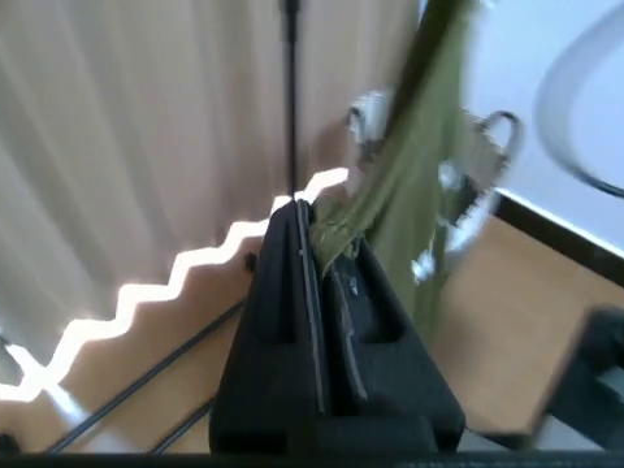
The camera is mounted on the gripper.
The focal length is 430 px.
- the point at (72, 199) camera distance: 813 millimetres
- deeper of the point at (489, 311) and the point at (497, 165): the point at (489, 311)
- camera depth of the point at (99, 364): 1018 millimetres
